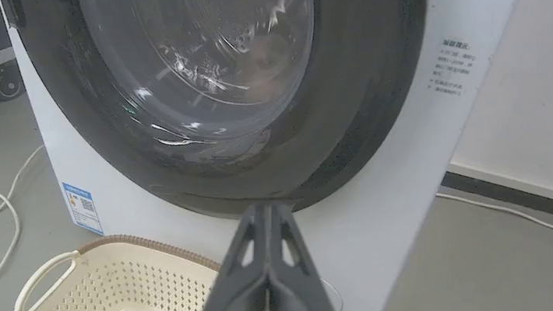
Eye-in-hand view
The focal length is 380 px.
Q: distance camera the surface at (x=396, y=269)
I need it in mm. Just the number.
A: 488
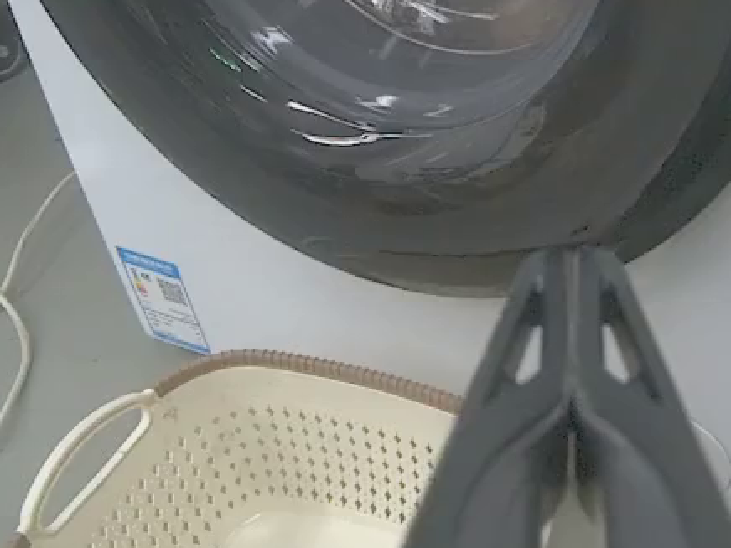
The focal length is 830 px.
Q: distance camera the surface at (x=10, y=39)
I need it in mm. Just the number.
A: 1435
